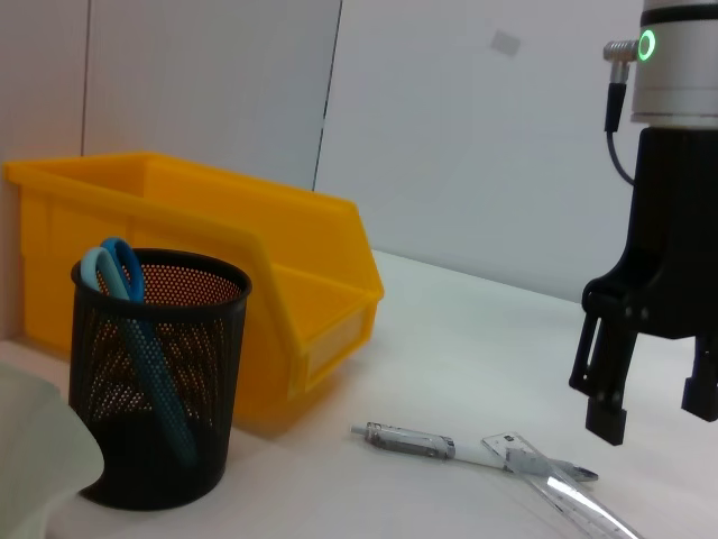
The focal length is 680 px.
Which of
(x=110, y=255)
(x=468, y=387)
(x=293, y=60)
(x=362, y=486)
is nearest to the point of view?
(x=110, y=255)

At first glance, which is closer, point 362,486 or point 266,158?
point 362,486

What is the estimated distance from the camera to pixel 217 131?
63.4cm

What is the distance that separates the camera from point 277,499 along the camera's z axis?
0.347 m

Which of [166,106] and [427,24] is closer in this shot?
[166,106]

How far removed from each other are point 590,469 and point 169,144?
405 millimetres

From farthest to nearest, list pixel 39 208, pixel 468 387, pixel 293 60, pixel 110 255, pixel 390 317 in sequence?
1. pixel 293 60
2. pixel 390 317
3. pixel 468 387
4. pixel 39 208
5. pixel 110 255

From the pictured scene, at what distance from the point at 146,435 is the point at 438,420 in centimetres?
20.8

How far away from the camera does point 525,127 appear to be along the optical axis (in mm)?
768

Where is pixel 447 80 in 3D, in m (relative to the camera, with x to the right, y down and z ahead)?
(0.109, -0.218, 0.782)

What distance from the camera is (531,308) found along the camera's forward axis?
0.726 m

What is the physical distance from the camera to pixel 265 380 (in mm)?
388

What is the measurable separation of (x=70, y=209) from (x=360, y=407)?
0.222m

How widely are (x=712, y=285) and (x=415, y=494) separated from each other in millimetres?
182

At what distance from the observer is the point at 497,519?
1.184 feet

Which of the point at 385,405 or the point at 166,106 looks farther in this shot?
the point at 166,106

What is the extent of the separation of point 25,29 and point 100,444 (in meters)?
0.259

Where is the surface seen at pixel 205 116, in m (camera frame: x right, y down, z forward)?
(-0.129, -0.139, 0.612)

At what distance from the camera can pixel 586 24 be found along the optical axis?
28.58 inches

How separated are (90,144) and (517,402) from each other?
1.181 feet

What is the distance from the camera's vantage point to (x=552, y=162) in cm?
76.7

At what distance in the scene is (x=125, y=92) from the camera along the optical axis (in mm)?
509

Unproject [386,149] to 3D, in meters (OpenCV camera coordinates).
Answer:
(0.043, -0.147, 0.822)
